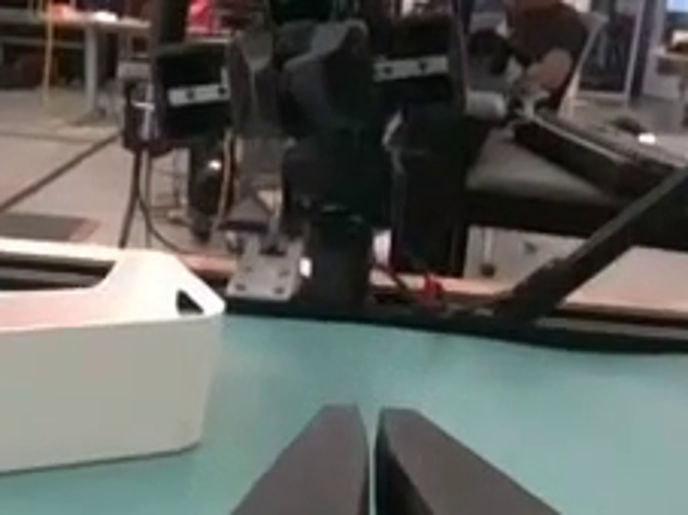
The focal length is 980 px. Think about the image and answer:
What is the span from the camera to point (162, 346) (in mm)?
477

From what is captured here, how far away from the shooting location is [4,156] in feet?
11.697

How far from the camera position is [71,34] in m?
4.388

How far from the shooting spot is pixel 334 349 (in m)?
0.611

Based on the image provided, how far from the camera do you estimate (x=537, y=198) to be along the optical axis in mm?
797

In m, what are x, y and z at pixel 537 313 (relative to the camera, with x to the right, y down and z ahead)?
(0.133, 0.039, 0.692)

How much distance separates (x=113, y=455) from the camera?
0.463 m

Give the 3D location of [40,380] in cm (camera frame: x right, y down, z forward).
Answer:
(-14.2, 5.8, 45.0)

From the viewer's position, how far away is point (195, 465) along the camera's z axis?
0.467 m

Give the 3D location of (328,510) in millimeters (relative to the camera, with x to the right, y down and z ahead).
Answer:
(-1, 20, 78)

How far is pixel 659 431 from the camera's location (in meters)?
0.554

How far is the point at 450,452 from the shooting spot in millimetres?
92
